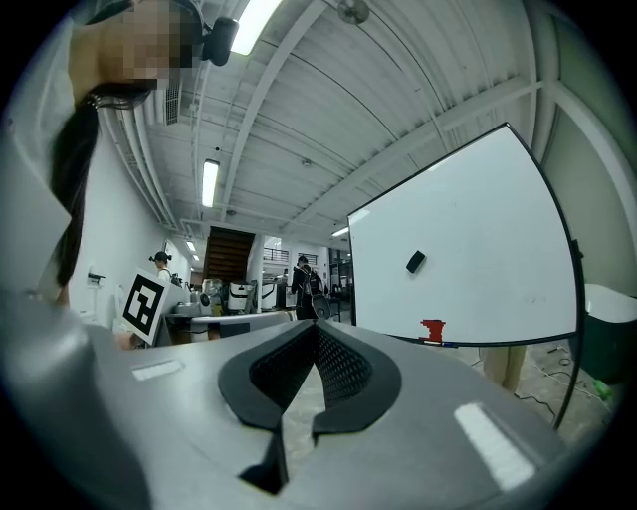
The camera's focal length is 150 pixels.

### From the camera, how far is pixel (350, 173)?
203 cm

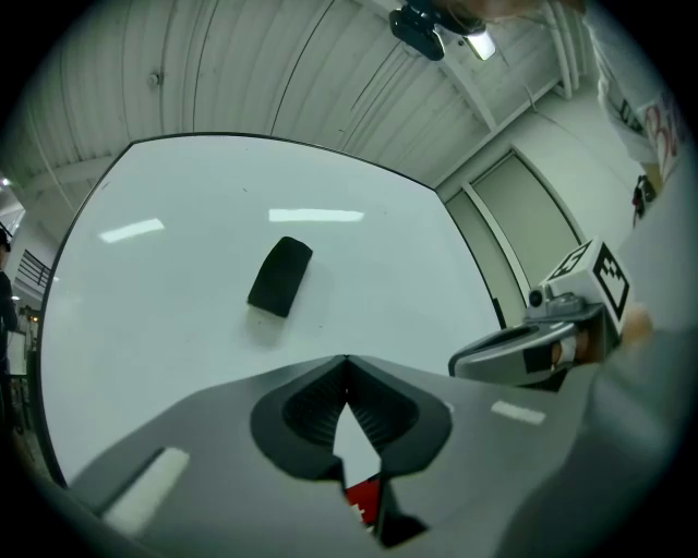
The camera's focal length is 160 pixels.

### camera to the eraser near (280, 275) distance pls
19 cm

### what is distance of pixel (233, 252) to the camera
20 cm

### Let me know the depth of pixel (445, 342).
30 cm

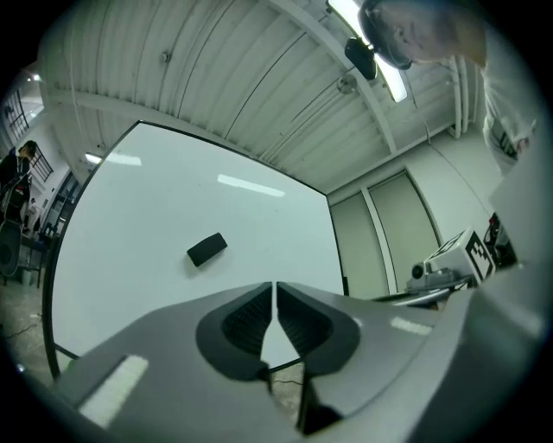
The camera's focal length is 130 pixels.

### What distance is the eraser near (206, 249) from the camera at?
31 cm

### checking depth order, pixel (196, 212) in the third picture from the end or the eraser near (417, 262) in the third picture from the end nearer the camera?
the eraser near (417, 262) in the third picture from the end

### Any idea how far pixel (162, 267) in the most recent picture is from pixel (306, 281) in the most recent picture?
47 cm

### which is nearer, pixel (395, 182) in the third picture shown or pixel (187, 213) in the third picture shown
pixel (187, 213) in the third picture shown

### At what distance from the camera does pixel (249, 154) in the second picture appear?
28 cm

